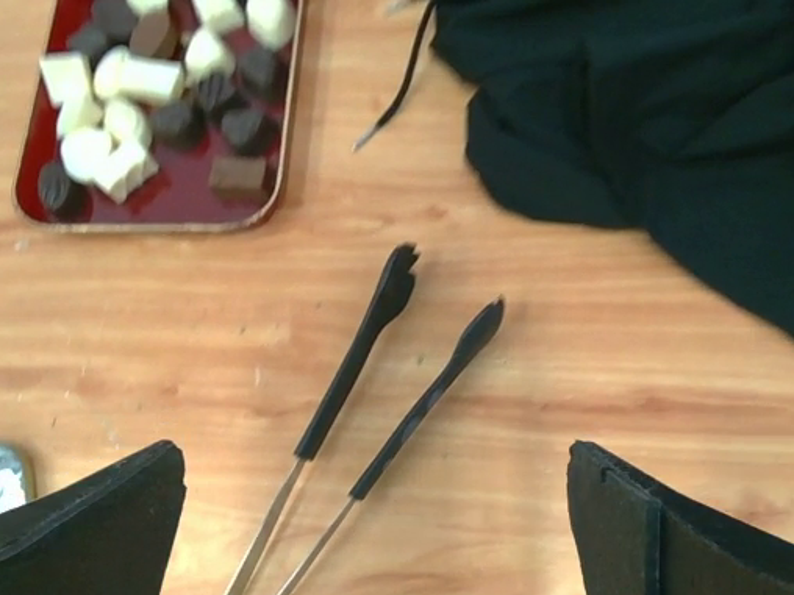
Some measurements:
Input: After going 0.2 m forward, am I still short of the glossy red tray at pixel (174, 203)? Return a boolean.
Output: true
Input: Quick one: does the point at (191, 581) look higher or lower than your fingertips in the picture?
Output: lower
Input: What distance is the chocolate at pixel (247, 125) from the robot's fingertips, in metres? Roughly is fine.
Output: 0.31
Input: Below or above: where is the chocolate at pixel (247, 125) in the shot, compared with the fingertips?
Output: above
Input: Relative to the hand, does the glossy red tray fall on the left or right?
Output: left
